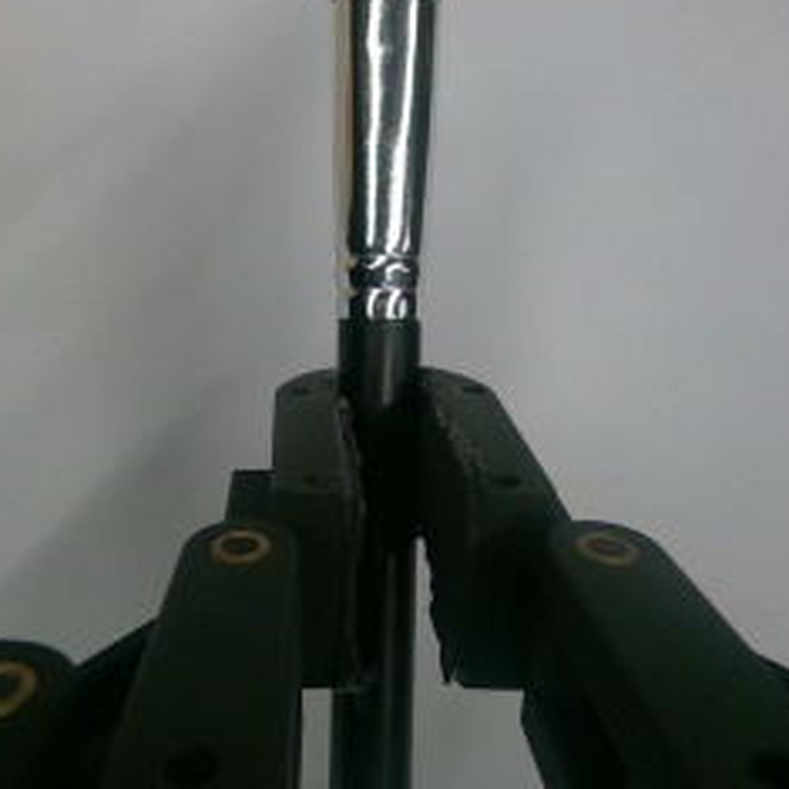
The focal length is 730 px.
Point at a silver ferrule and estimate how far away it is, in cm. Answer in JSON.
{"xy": [377, 189], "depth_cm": 8.6}
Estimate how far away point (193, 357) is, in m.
0.16
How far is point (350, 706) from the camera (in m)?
0.09
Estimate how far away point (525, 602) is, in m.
0.07
